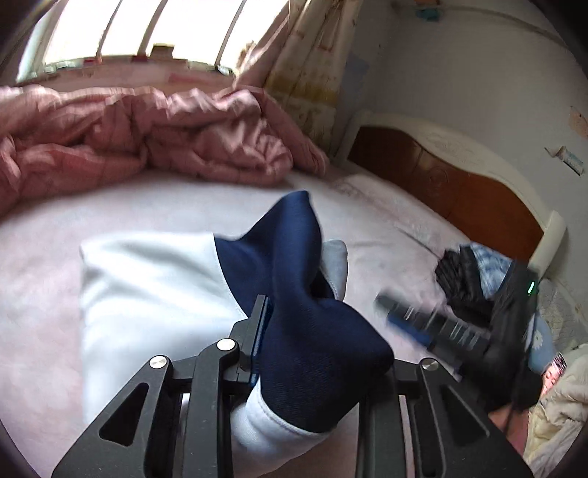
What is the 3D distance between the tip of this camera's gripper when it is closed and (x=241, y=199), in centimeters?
42.4

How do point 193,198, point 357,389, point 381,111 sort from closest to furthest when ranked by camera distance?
point 357,389, point 193,198, point 381,111

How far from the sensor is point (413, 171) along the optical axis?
1.072 m

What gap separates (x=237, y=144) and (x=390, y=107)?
1.175 metres

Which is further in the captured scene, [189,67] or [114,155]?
[189,67]

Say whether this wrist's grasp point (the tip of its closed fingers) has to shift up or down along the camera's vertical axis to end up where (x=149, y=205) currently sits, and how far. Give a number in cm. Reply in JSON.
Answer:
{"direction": "up", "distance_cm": 10.9}

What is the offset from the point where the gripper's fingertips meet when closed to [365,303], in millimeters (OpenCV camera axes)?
(119, 60, 215)

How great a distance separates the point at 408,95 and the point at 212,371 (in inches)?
62.48

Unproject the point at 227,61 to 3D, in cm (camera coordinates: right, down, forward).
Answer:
(-36.2, -101.3, 90.4)

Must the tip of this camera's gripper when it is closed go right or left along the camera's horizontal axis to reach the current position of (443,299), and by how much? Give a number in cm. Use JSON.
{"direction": "right", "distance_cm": 35.1}

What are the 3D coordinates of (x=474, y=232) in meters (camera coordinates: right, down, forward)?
(0.866, -0.062, 0.819)

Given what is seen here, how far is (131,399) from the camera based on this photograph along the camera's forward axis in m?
0.047

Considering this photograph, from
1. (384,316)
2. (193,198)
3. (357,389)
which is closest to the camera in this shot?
(357,389)

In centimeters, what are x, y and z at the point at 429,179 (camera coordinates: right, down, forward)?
(72.4, -34.6, 100.1)

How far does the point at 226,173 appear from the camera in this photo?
21.46 inches

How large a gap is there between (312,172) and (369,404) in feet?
3.112

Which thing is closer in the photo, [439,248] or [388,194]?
[439,248]

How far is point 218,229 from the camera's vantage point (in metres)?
0.375

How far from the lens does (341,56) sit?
33.26 inches

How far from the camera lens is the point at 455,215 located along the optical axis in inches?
35.36

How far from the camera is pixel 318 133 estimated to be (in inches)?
44.18

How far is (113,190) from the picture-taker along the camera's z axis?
35.1cm

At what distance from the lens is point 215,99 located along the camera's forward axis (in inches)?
25.63

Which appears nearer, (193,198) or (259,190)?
(193,198)

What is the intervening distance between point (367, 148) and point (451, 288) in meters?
1.152

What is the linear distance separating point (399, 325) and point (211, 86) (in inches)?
46.83

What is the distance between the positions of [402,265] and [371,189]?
16.81 inches
